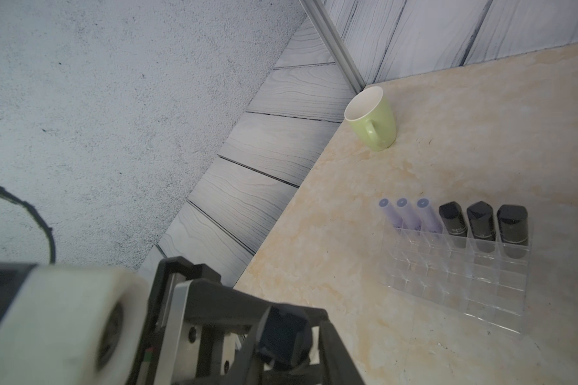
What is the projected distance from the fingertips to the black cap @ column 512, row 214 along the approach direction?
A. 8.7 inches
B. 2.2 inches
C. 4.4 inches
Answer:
C
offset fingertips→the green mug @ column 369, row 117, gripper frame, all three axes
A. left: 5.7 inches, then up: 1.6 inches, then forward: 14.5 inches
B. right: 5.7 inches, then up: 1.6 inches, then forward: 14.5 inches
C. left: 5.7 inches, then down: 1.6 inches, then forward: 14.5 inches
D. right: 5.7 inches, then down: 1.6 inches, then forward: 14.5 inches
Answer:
B
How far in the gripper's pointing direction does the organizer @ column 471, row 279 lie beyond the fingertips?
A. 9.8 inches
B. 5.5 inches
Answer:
B
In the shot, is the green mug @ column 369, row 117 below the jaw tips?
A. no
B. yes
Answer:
A
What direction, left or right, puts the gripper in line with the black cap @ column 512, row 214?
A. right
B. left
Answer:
A
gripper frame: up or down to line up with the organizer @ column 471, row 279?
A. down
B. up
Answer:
A
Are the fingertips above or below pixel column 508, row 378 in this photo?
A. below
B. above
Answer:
B
